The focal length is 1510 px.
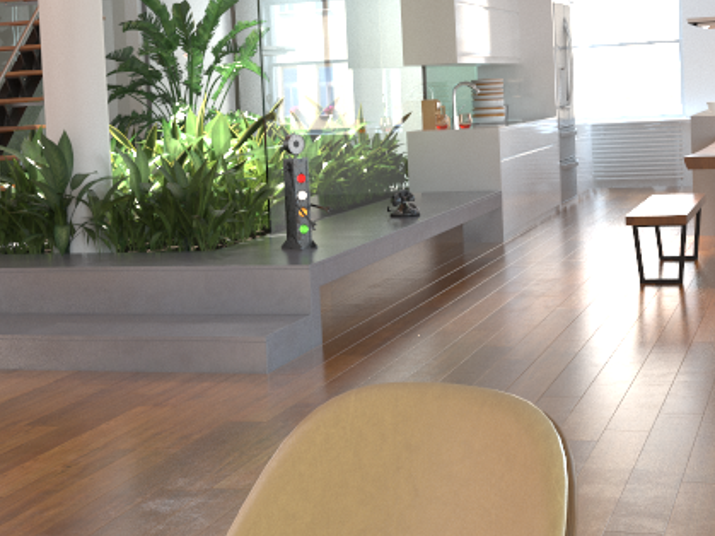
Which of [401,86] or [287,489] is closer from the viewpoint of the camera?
[287,489]

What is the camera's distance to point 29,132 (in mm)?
9113

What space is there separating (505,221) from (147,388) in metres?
5.37

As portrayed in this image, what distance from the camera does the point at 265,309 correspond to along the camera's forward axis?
6.76 meters

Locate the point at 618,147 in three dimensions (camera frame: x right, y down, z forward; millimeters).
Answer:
(2648, -1231, 15573)

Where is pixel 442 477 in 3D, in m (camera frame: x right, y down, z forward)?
(0.11, 0.26, 1.93)

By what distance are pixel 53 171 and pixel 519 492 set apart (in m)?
6.05

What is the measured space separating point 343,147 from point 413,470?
7.61 meters

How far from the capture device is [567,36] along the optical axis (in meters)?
13.5

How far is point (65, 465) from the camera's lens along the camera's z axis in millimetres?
4740

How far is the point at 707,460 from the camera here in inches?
178

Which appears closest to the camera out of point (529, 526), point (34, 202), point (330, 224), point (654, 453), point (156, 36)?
point (529, 526)

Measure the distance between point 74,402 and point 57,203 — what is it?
205cm

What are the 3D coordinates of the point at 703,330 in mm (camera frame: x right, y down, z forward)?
(1510, 268, 6766)

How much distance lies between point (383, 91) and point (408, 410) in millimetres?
8515

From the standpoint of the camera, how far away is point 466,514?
1881mm

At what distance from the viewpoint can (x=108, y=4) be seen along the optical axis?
464 inches

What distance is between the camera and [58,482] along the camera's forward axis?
14.9ft

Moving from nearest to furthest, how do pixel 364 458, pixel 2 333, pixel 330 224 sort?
pixel 364 458, pixel 2 333, pixel 330 224

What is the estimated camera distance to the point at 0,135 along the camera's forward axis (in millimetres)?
8933

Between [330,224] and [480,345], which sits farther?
[330,224]

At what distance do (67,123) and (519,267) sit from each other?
3.08 meters

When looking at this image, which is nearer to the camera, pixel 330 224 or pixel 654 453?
pixel 654 453
